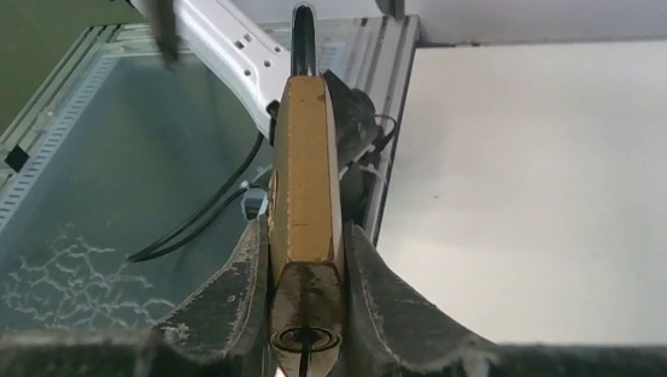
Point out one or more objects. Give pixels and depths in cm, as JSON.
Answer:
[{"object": "keyhole", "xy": [306, 337], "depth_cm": 11.1}, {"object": "brass padlock", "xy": [305, 176], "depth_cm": 10.4}]

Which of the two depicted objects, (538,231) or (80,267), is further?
(80,267)

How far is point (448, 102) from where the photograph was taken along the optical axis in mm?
599

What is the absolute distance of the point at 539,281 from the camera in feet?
1.472

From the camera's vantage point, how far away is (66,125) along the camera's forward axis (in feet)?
2.397

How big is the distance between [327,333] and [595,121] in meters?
0.516

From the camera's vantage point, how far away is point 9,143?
72.4cm

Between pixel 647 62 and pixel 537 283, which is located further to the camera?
pixel 647 62

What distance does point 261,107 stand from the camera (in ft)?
1.410

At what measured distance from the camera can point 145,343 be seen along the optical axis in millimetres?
34

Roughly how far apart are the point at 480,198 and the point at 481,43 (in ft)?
0.976

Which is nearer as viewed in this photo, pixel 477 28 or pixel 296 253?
pixel 296 253

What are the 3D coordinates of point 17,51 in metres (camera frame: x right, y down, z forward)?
(-0.883, -0.384, 1.407)

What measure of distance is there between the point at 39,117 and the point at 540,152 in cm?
69.3

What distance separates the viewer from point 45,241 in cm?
60.0

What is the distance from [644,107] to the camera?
0.535 m

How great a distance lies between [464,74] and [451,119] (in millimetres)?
76

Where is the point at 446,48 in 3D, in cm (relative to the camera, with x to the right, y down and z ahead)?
(14.3, -17.7, 65.7)
